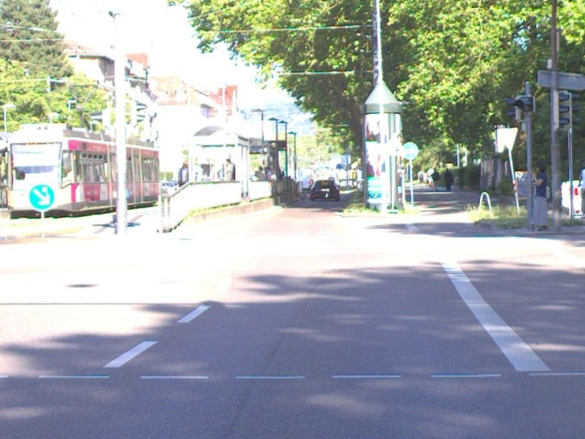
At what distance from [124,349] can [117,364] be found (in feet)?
5.89

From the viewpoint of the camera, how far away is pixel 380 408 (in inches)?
570

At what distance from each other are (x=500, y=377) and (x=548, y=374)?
386 mm

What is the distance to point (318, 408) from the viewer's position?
47.5ft

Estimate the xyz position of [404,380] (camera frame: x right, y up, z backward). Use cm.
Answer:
(80, -115, -1644)

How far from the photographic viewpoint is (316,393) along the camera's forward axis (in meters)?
15.5

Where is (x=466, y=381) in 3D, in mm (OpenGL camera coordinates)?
(1249, -1154, -16397)

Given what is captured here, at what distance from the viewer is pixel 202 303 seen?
2711 cm

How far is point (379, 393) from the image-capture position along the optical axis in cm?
1549

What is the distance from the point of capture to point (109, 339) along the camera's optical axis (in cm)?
2065

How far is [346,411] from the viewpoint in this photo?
1432 cm

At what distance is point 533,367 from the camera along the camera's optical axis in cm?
1758

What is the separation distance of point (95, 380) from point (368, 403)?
251cm

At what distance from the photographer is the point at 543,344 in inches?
796

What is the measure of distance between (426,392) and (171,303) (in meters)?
11.8

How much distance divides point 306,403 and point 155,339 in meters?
6.02

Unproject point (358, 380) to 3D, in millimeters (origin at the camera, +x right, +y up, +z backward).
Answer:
(474, -1153, -16516)
